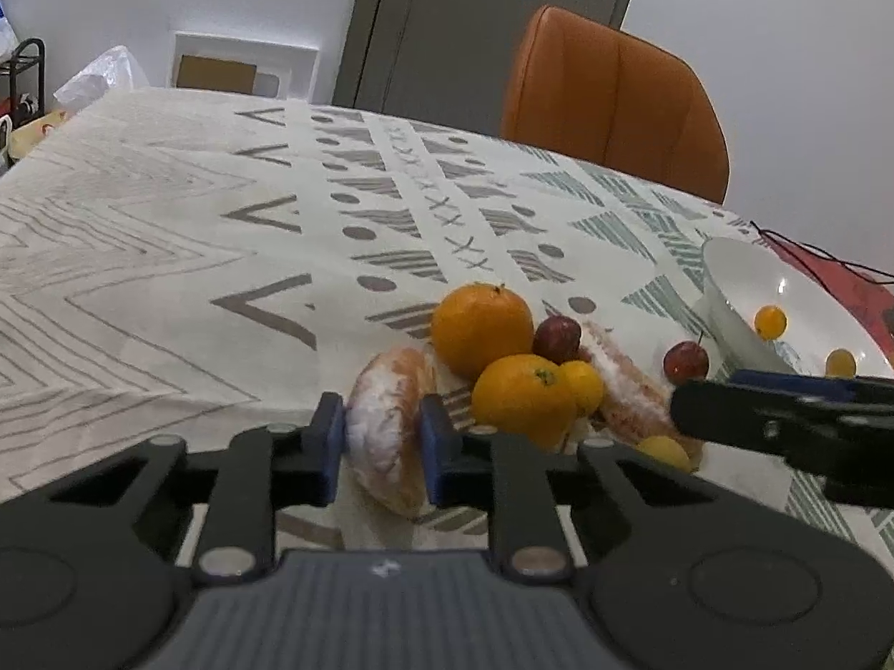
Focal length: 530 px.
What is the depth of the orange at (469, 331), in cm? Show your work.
True size ~ 4.3 cm
Edges: (434, 350), (525, 303)
Apparent size = sqrt((525 - 434)**2 + (350 - 303)**2) = 102 px
Depth = focal length * true size / apparent size = 530 * 4.3 / 102 = 22.3 cm
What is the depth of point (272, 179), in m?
0.319
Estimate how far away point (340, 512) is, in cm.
15.2
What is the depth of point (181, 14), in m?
1.403
